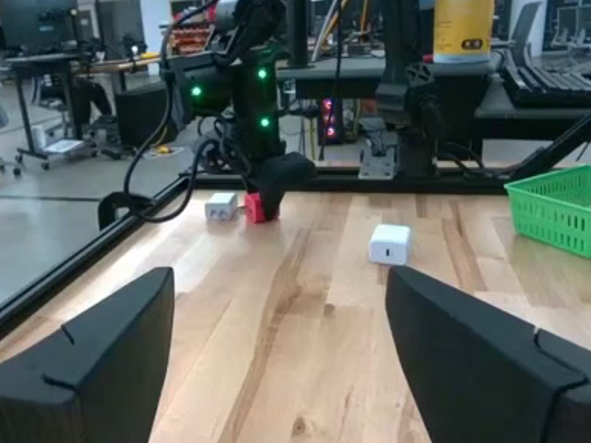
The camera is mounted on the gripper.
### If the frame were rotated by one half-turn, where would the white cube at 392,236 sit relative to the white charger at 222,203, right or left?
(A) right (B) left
B

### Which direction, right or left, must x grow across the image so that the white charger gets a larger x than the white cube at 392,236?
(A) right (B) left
B

